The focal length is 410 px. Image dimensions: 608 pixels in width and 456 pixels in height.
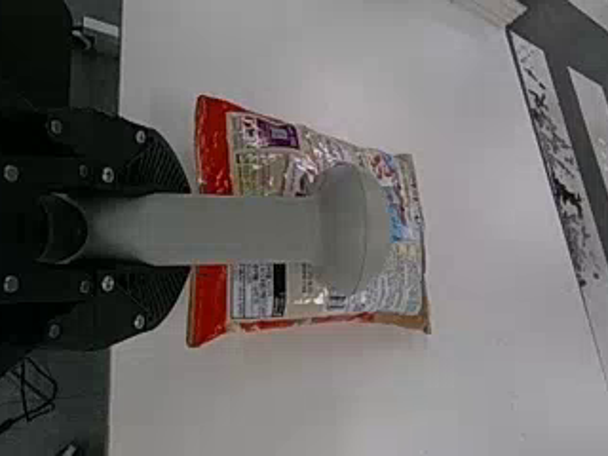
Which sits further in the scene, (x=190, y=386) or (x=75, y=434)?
(x=75, y=434)

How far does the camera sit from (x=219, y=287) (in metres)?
0.249

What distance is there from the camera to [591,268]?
7.257 feet

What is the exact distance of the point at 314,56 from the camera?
0.418 meters

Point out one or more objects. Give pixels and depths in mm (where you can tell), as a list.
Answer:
- scanner (270, 228)
- red bag (215, 141): 267 mm

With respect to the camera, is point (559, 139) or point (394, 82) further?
point (559, 139)

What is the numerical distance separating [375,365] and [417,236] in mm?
115

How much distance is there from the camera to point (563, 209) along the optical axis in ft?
7.329

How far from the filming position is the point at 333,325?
335mm

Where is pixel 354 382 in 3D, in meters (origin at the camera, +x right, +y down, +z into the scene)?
(0.041, 0.124, 0.330)

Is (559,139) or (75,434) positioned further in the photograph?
(559,139)

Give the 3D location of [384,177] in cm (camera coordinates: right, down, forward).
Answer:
(6.8, -4.2, 34.4)

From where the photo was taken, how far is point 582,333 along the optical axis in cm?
53.5

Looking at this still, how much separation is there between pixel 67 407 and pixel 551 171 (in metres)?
2.495

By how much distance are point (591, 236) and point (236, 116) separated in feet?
8.789

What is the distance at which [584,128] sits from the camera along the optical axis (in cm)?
275.0

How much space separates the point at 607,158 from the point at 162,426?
345.5 centimetres

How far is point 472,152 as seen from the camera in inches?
20.53
